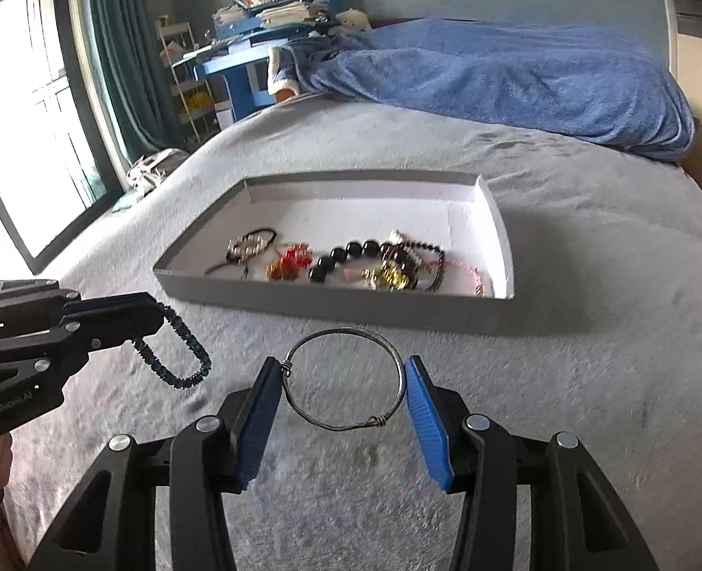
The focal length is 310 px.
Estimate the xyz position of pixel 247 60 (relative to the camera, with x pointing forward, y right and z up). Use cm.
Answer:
(116.6, -49.7, 111.6)

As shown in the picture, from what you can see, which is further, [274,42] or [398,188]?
[274,42]

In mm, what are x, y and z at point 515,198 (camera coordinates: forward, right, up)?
(341, 207, 109)

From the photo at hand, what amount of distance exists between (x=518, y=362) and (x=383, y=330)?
0.317 ft

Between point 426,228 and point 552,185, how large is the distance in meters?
0.249

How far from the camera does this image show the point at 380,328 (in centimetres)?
21.4

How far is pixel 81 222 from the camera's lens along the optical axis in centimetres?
138.7

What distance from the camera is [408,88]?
30.35 inches

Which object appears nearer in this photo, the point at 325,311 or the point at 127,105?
the point at 325,311

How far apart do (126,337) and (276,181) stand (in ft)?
0.960

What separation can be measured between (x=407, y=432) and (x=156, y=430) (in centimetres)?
16.5

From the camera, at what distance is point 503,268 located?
0.682 feet

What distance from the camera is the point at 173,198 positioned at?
43.1cm

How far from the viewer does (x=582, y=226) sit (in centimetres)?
28.8

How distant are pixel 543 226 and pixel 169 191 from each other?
1.837 feet

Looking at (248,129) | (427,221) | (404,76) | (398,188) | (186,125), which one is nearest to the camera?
(427,221)

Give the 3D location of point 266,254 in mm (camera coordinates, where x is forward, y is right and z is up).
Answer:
(296, -83, 30)

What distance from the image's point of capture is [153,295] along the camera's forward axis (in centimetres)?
27.2

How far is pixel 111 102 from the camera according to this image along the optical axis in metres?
1.151

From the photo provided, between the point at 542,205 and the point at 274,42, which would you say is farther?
the point at 274,42

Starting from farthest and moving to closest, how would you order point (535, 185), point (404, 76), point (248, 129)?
point (404, 76) → point (248, 129) → point (535, 185)

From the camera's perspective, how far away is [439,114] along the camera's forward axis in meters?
0.734

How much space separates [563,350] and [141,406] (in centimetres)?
31.0
